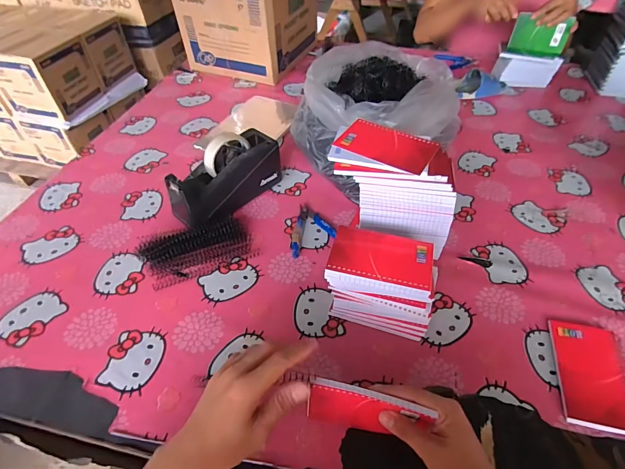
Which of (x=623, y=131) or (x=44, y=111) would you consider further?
(x=44, y=111)

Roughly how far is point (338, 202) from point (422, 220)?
19.7 cm

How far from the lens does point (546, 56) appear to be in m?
0.936

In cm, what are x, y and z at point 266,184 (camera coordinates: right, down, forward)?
(-8.7, -9.5, 68.9)

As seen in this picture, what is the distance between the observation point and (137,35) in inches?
92.00

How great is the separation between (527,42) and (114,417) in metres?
1.206

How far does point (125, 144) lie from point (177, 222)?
0.325 m

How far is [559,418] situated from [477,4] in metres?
0.989

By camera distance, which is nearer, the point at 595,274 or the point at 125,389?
the point at 125,389

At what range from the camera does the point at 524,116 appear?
0.878 meters

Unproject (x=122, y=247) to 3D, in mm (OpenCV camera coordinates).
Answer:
(-319, 21, 618)

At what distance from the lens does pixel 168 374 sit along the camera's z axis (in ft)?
1.522

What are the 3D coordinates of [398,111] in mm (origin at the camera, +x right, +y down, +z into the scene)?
(136, -193, 558)

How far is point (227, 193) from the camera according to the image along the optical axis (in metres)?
0.631

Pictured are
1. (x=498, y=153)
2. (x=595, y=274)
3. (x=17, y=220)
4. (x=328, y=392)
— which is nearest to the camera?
(x=328, y=392)

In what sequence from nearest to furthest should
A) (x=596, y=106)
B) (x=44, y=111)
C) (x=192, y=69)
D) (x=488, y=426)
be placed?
(x=488, y=426) → (x=596, y=106) → (x=192, y=69) → (x=44, y=111)

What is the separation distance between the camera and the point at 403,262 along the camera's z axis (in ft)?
1.482

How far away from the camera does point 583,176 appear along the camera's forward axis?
0.713 metres

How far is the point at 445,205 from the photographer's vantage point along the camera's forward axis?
487 millimetres

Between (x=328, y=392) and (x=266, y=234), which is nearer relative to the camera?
(x=328, y=392)

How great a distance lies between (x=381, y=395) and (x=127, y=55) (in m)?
2.616

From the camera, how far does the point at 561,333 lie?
0.477m

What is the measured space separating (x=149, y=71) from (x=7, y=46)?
0.809m
